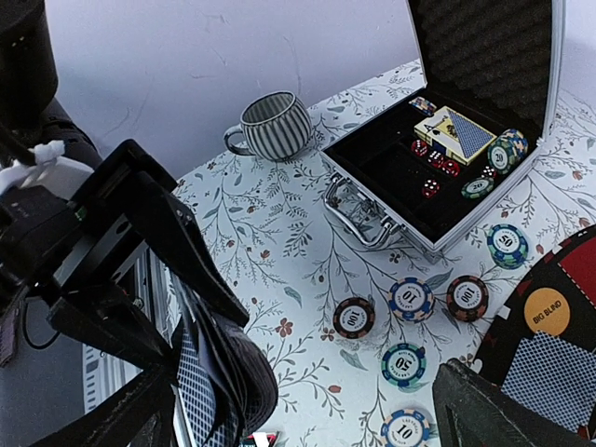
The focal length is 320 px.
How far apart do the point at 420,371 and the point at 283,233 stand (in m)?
0.22

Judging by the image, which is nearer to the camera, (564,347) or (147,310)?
(564,347)

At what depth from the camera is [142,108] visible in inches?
19.50

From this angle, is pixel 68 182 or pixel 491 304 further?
pixel 491 304

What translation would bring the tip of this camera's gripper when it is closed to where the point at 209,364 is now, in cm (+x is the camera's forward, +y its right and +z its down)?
(1.4, -3.5, 0.1)

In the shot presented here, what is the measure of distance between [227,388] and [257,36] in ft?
1.79

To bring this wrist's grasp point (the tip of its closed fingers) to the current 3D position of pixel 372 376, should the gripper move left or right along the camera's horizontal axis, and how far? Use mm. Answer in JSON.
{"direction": "right", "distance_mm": 63}

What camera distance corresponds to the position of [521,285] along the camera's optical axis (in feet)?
0.81

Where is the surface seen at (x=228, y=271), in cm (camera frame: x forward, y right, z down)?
(37.6, -8.6, 6.0)

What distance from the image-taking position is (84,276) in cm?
13.1

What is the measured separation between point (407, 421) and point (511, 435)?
0.20m

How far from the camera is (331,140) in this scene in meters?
0.47

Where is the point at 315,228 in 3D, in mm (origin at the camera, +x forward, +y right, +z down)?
(374, 18, 8)

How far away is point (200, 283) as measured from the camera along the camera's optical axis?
5.39 inches

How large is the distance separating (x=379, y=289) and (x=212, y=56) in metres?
0.46

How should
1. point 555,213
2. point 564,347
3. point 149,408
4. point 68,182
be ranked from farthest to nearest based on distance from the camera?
point 555,213 > point 564,347 > point 68,182 > point 149,408

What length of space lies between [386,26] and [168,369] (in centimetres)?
66.5

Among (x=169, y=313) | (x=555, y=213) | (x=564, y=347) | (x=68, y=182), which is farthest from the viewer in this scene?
(x=169, y=313)

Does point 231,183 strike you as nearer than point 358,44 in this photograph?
Yes

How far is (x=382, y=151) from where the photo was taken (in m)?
0.39

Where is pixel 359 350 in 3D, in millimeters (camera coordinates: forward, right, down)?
(270, 55, 117)

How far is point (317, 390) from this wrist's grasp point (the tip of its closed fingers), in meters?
0.19

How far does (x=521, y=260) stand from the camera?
25.0 centimetres

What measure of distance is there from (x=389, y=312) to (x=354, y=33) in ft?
1.70

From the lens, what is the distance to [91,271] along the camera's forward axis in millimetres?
135

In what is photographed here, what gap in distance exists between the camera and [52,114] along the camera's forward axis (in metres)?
0.14

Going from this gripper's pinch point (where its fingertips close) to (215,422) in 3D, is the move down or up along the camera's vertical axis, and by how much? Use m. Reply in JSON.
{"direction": "down", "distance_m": 0.022}
